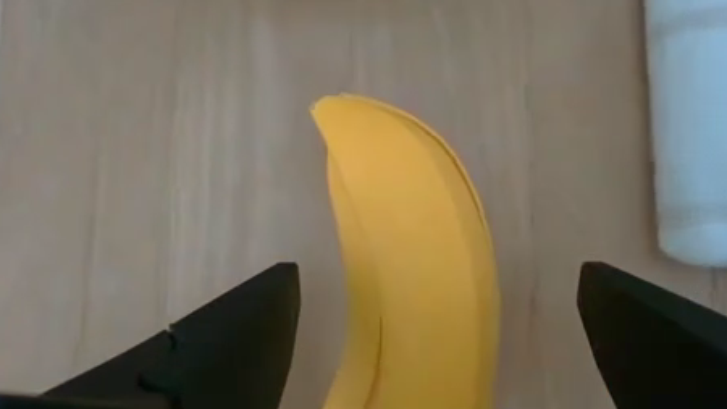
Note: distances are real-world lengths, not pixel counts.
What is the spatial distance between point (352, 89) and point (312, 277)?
51mm

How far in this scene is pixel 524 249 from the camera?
0.447 ft

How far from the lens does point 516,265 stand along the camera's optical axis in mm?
136

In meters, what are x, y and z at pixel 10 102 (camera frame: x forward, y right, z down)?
(0.144, -0.094, -0.027)

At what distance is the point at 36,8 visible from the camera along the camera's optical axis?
147 mm

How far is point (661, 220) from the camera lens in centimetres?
13.3

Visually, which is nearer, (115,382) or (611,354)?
(115,382)

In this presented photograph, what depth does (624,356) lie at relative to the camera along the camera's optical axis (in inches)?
3.43

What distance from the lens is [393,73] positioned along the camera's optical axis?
0.143m

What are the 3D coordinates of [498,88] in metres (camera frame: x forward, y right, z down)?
(0.142, 0.037, -0.032)

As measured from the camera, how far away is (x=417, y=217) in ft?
0.362

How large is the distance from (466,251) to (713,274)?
3.06 inches

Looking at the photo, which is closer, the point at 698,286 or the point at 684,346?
the point at 684,346

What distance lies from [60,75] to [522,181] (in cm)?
12.7

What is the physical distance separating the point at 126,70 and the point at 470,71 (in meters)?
0.093

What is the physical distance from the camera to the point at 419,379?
10.8 cm

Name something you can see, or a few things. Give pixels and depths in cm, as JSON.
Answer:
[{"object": "curved yellow banana", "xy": [417, 291], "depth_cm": 10.8}]

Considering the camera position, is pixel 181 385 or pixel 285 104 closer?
pixel 181 385
